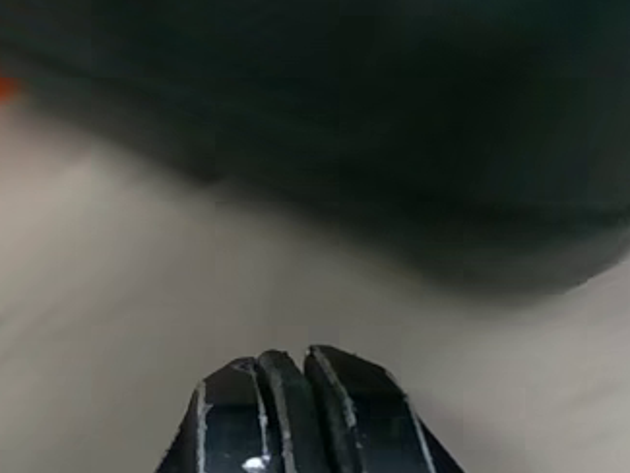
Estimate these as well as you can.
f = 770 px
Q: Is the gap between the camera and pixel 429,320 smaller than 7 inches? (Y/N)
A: Y
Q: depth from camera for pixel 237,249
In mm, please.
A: Approx. 120 millimeters
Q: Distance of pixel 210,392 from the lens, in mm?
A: Approx. 74 millimeters
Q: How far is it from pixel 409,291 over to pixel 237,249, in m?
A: Approx. 0.027 meters
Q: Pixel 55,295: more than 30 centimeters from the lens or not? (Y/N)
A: N
